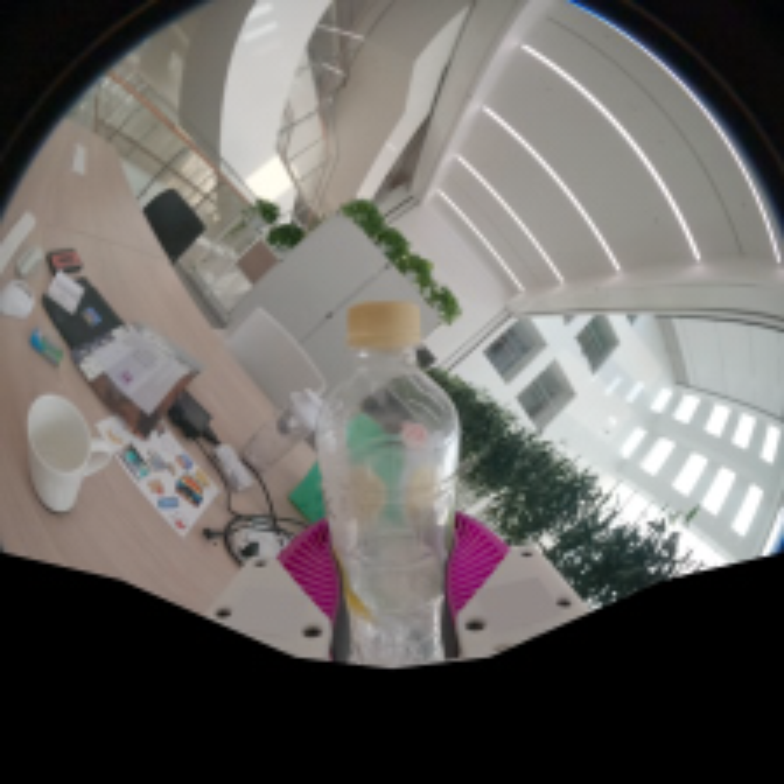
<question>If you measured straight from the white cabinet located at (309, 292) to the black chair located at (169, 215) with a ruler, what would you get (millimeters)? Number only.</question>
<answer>1762</answer>
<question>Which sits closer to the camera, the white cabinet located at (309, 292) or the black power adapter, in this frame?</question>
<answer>black power adapter</answer>
